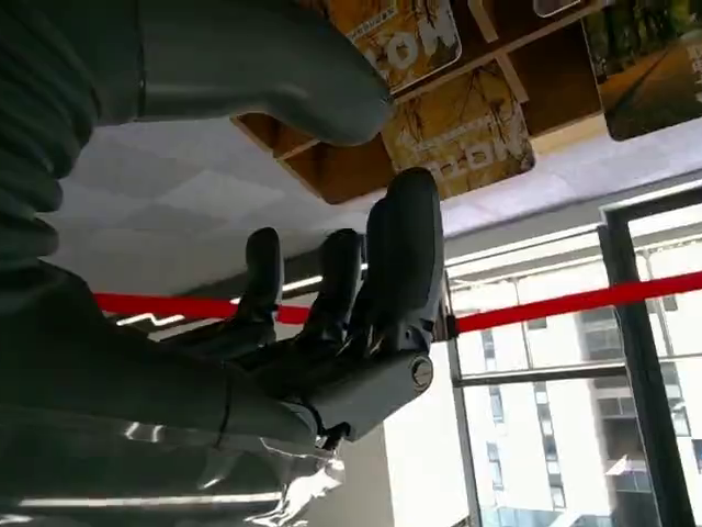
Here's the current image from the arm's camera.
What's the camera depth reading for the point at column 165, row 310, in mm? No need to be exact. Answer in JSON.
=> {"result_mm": 836}
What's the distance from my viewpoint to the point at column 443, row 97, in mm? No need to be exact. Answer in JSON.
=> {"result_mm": 153}
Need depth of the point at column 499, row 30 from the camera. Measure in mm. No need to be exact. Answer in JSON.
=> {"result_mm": 124}
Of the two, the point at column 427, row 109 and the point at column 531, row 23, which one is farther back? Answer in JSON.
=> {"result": "point at column 427, row 109"}
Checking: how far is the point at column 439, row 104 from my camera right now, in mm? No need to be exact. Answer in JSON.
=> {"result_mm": 154}
